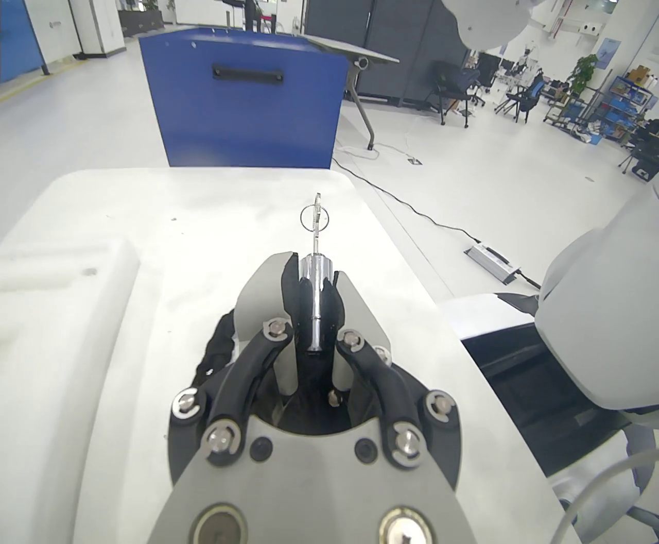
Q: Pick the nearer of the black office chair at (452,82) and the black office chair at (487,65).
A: the black office chair at (452,82)
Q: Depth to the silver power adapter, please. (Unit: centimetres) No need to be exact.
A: roughly 135 cm
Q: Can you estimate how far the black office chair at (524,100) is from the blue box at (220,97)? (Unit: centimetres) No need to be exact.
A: roughly 660 cm
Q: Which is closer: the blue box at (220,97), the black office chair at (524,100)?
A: the blue box
